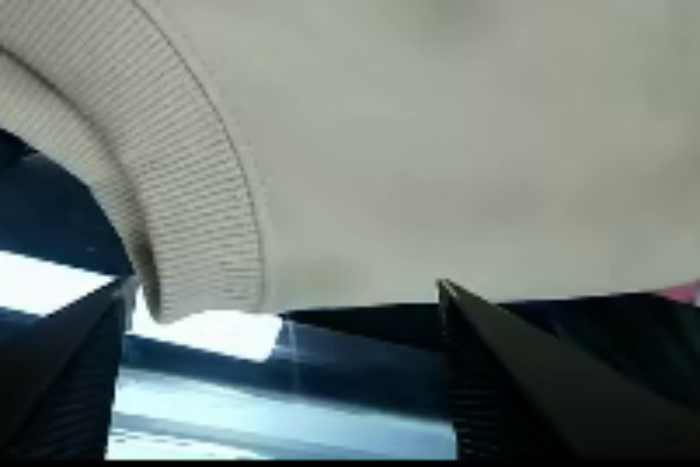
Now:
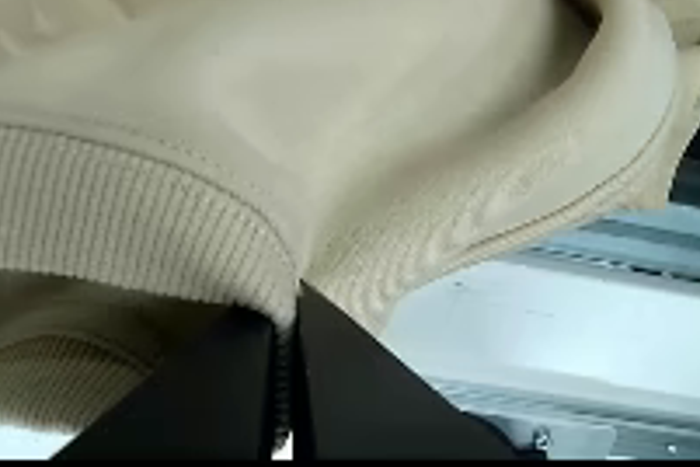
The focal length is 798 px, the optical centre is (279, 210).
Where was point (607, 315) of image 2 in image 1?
out of view
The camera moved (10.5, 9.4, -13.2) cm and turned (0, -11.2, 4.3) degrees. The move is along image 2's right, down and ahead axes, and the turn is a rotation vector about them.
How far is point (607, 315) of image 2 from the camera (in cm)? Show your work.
Same point in image 1: out of view, so can't triangulate
Depth ≈ 41.0 cm
